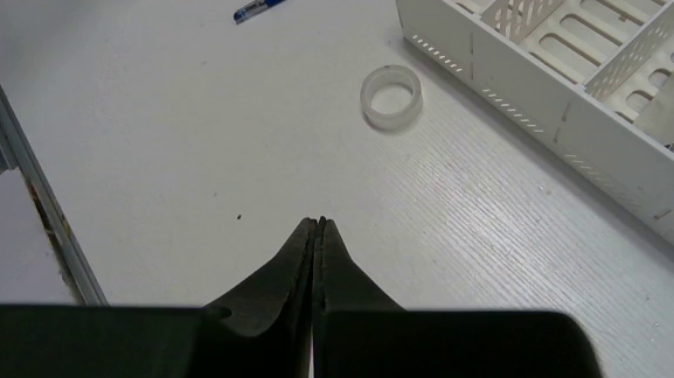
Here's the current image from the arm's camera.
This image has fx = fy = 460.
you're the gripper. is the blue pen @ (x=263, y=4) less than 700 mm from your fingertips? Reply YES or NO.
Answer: YES.
